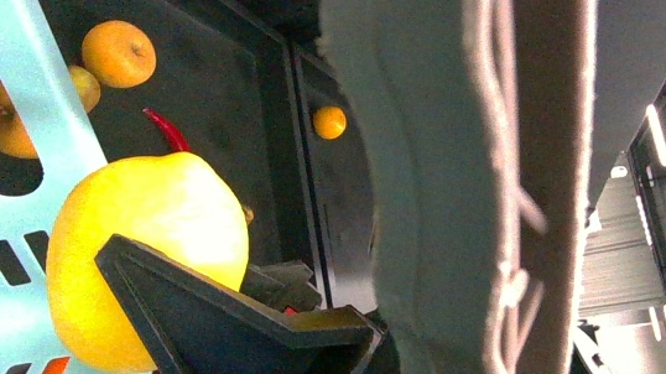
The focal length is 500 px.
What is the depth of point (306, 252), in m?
0.906
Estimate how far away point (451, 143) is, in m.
0.051
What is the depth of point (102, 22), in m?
0.644
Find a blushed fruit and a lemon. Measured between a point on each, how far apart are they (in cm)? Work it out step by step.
Blushed fruit: pixel (119, 55), depth ≈ 58.7 cm
Lemon: pixel (168, 202), depth ≈ 14.9 cm
Gap across the image ≈ 31.9 cm
Depth gap = 58.7 - 14.9 = 43.8 cm
Straight-line distance = sqrt(gap across the image^2 + depth gap^2) = sqrt(31.9^2 + 43.8^2) = 54.2 cm
